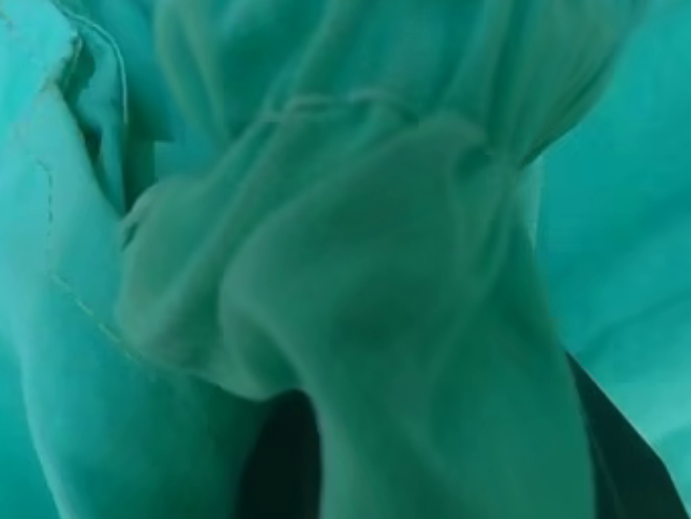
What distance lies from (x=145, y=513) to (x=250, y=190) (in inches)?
1.35

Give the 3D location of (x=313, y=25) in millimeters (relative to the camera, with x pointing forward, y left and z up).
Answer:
(71, 3, 21)

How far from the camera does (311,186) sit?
0.07m

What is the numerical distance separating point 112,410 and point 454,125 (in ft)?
0.14

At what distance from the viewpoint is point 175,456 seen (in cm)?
7.9

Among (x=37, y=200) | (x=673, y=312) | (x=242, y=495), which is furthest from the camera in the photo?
(x=673, y=312)

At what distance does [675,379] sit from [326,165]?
0.11 meters

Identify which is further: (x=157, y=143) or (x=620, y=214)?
(x=620, y=214)

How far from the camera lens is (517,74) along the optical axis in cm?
7.4

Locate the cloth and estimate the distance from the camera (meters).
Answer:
(395,139), 0.067 meters

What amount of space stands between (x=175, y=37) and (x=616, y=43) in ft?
0.15

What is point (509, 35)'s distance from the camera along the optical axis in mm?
73

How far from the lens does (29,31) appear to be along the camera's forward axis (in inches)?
4.32

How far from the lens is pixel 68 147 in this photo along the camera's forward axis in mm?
92

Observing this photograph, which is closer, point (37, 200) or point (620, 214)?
point (37, 200)

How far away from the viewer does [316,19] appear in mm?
71

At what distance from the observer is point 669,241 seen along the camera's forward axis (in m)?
0.14

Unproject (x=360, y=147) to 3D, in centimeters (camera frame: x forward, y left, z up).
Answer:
(6.7, -0.1, 0.9)
